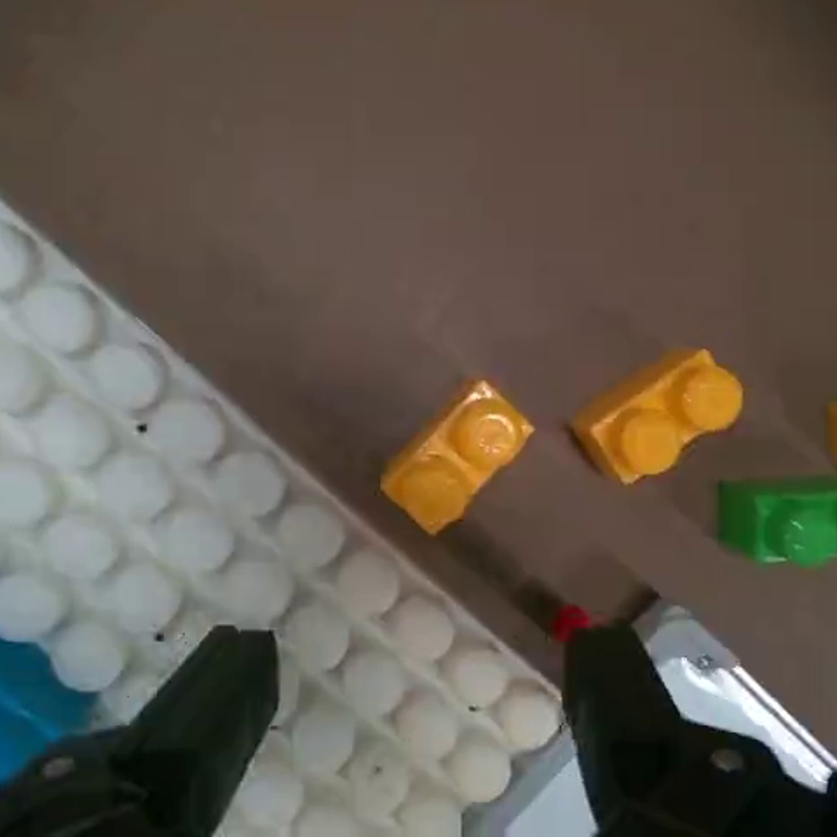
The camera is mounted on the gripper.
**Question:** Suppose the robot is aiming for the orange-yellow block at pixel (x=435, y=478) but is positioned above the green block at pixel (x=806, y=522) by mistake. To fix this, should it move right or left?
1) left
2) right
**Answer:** 1)

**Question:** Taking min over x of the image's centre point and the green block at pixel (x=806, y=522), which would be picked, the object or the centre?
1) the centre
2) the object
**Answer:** 1)

